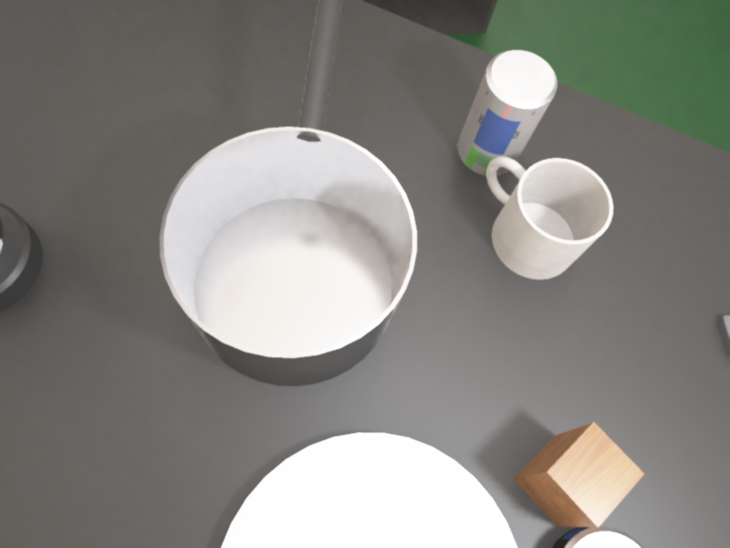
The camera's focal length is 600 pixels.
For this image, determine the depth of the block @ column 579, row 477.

45 centimeters

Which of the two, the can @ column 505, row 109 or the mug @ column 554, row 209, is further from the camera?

The mug

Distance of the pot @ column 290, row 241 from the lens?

59 centimeters

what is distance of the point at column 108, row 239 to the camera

58 centimeters

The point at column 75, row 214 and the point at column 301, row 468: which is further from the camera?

The point at column 75, row 214

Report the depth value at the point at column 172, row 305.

56 centimeters

